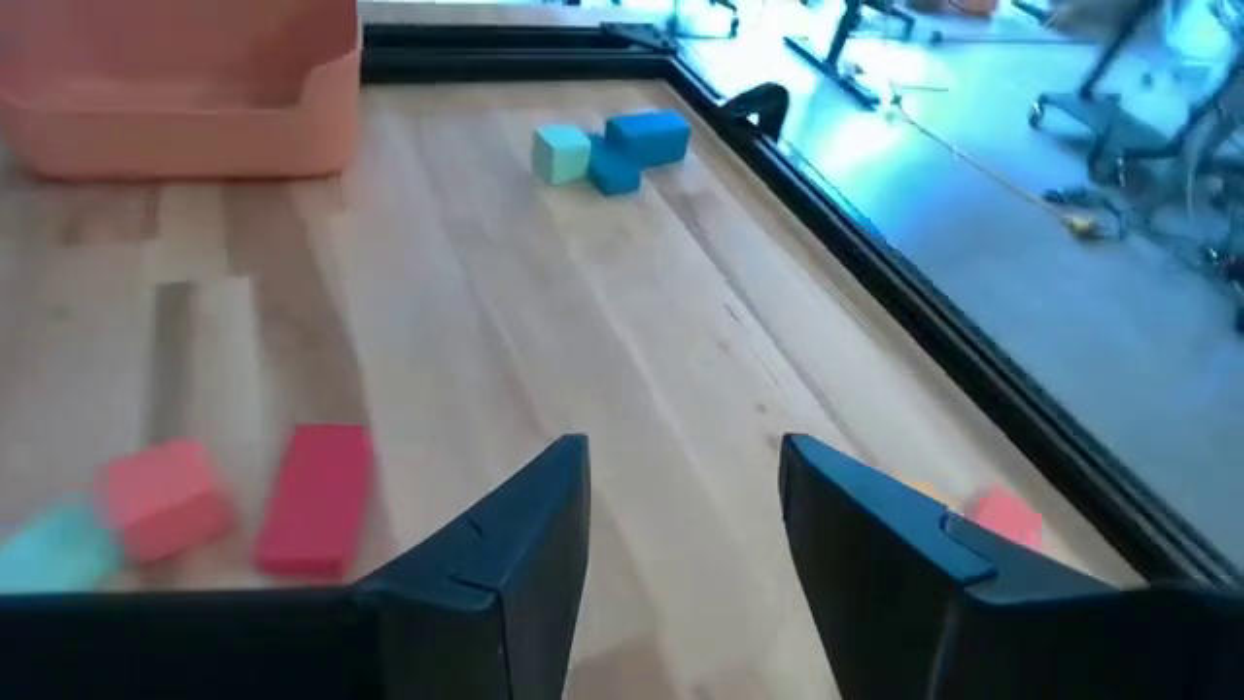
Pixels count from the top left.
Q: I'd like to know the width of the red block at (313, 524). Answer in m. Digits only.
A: 0.03
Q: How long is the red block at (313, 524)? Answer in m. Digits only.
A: 0.06
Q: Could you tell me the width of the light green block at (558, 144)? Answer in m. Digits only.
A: 0.04
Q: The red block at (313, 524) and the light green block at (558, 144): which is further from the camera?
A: light green block
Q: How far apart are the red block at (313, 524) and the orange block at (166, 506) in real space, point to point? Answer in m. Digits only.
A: 0.05
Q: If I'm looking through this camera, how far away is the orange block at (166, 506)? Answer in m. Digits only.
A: 0.22
